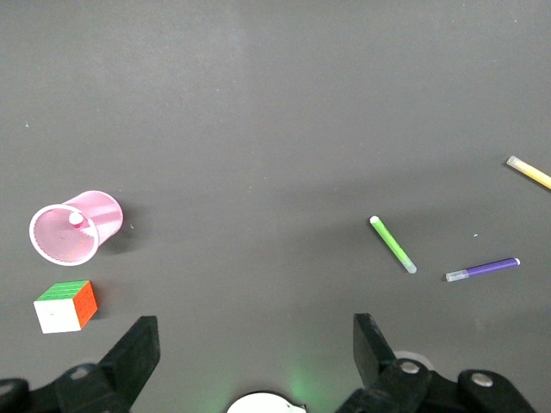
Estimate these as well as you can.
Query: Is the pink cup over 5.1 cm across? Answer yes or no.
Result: Yes.
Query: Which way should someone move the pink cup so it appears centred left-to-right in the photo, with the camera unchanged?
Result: Right.
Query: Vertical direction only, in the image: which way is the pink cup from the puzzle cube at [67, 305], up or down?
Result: Up.
